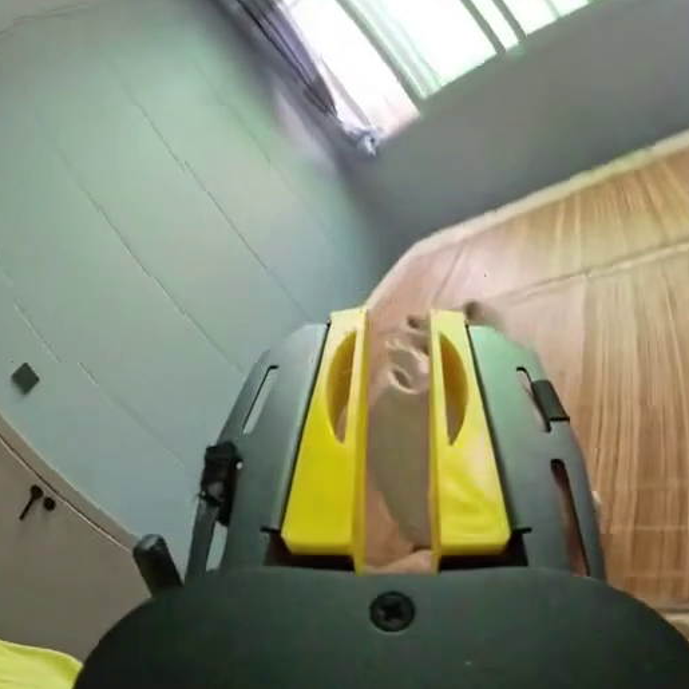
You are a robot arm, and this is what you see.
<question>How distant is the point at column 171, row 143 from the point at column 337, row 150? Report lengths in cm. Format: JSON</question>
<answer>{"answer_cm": 115.6}</answer>
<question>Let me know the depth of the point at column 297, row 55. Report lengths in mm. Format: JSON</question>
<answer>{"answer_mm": 2040}</answer>
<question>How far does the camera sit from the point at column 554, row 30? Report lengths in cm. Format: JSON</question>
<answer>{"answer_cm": 126.0}</answer>
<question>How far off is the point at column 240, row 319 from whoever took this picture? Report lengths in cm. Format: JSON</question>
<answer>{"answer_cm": 183.9}</answer>
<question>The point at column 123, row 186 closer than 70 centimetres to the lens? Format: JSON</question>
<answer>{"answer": false}</answer>
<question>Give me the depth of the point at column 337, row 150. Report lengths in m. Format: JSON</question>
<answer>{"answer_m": 2.430}</answer>
